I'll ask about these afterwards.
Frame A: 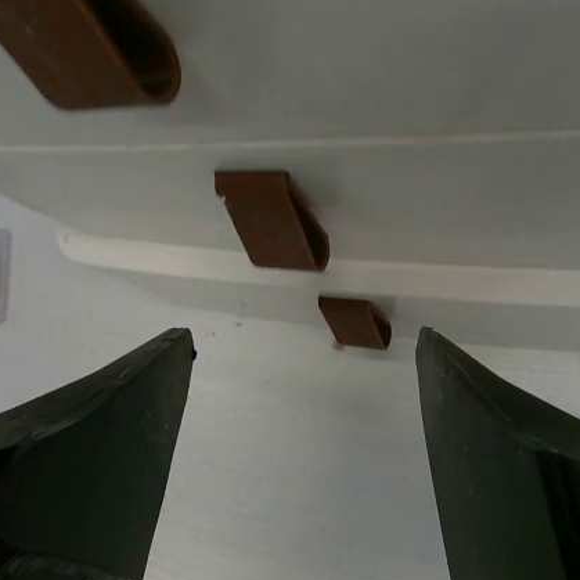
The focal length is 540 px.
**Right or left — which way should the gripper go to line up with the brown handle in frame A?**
Left

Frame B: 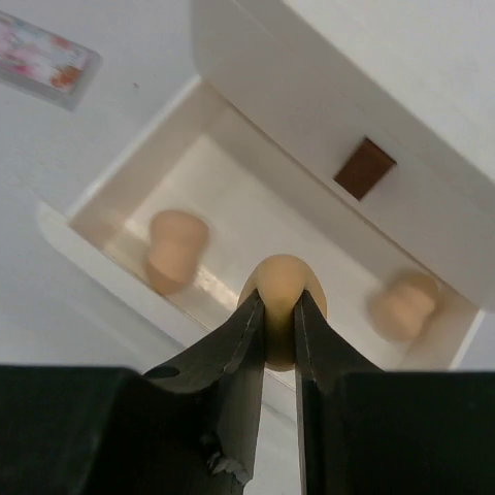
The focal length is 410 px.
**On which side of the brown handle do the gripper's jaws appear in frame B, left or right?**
Left

